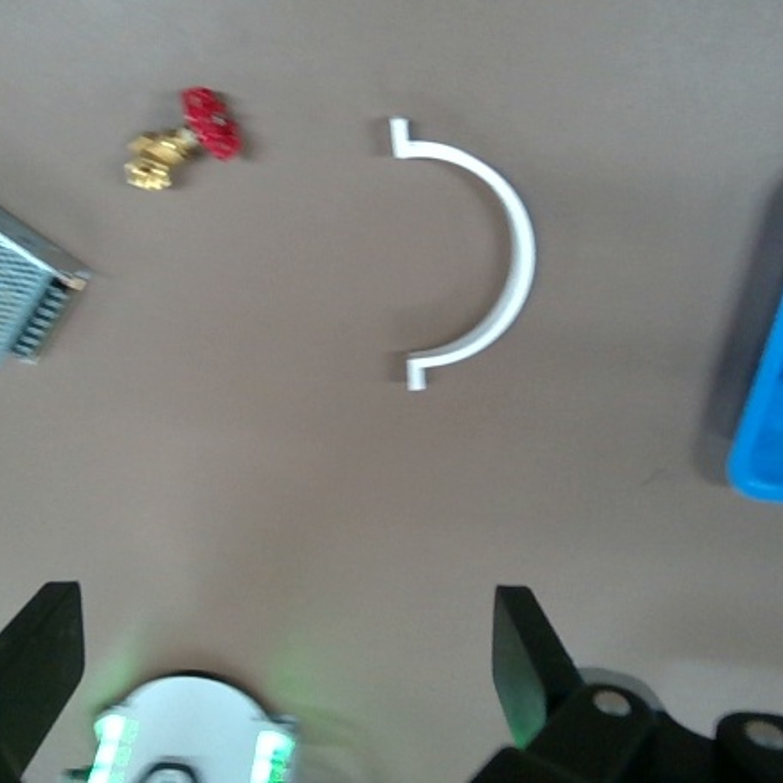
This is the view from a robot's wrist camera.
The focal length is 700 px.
depth to the white curved clip at x=519, y=278:
0.502 m.
the white curved clip at x=519, y=278 vert. offset from the gripper axis, wrist cam:
0.090 m up.
side shift to align with the white curved clip at x=519, y=278:
0.145 m right.
